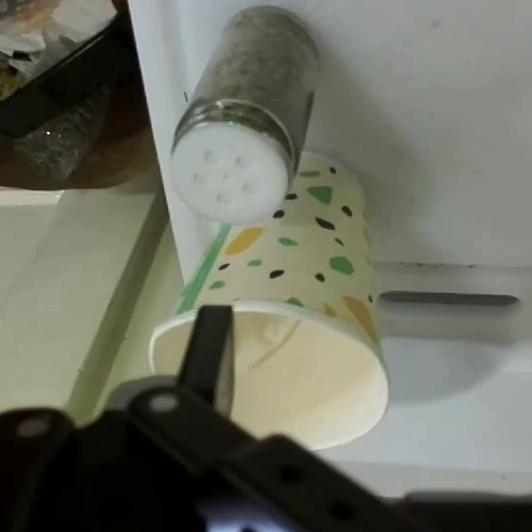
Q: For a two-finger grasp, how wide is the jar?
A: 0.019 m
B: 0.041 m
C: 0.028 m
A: B
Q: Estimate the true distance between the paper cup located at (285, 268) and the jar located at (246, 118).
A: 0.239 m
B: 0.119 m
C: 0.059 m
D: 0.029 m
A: C
